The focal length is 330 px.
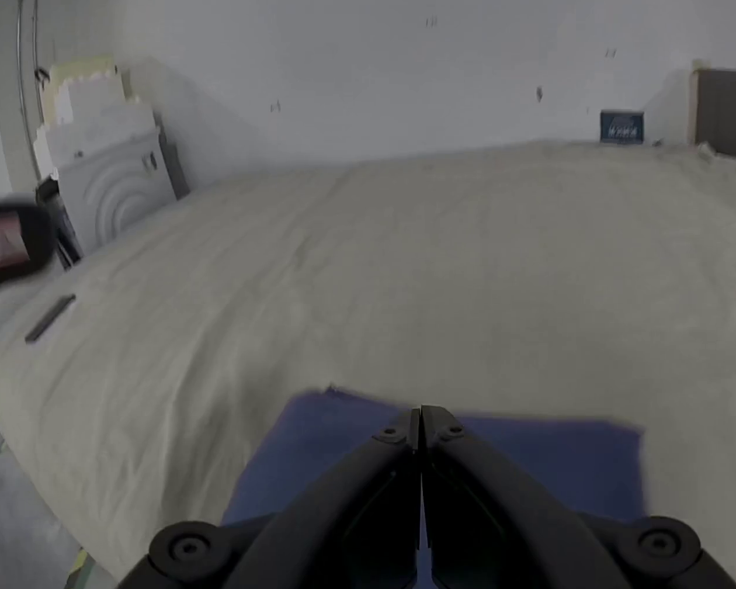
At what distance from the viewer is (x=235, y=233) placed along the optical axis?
2.211 ft

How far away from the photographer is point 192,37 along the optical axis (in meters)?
0.849

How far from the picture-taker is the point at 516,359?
0.259 m

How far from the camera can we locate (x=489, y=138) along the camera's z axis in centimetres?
83.5

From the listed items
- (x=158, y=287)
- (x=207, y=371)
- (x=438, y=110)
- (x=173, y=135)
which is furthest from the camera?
(x=173, y=135)

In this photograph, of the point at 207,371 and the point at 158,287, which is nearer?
the point at 207,371

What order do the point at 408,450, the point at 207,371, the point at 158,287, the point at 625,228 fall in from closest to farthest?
1. the point at 408,450
2. the point at 207,371
3. the point at 625,228
4. the point at 158,287

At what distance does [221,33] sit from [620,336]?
1.313m

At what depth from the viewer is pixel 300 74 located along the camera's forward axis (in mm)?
866

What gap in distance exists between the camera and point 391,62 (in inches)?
30.79

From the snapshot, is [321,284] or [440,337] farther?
[321,284]

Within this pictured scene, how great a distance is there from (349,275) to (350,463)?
36.4 centimetres

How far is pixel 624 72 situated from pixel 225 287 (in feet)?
3.597

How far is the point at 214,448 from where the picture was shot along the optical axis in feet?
0.807

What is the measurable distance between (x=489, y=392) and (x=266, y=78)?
1096 millimetres

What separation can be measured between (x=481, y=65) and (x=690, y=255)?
2.402ft

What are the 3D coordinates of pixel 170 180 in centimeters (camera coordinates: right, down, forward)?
(-85.1, -45.1, 120.8)

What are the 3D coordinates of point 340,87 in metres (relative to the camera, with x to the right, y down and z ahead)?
(-0.104, -0.606, 0.864)

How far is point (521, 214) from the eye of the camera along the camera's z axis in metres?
0.481

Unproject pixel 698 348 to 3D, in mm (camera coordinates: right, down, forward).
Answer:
(292, 58, 193)

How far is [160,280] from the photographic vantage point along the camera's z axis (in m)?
0.559

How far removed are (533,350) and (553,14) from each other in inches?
35.72

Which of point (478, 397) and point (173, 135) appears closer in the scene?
point (478, 397)
